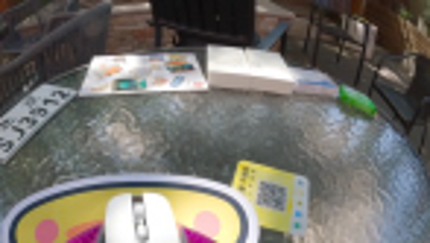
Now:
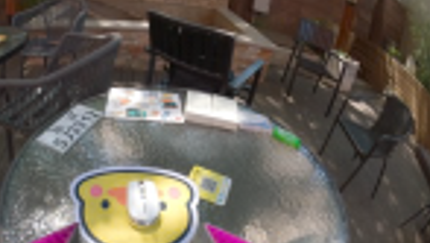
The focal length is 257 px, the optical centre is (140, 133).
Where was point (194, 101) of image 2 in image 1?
[219, 56]
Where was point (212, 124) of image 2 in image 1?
[253, 88]
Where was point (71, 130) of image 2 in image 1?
[25, 122]
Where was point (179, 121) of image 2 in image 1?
[201, 88]
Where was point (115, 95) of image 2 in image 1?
[98, 64]
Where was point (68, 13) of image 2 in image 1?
[63, 5]
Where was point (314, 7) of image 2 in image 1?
out of view
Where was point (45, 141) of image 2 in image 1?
out of view
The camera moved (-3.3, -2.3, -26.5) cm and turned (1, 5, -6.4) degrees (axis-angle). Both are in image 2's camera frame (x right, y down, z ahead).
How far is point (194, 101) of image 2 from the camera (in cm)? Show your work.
In image 1: (219, 56)
Lens distortion: too large to triangulate
Depth ≈ 70.9 cm
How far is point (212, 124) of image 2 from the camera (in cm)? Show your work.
In image 1: (253, 88)
Lens distortion: too large to triangulate
Depth ≈ 66.8 cm
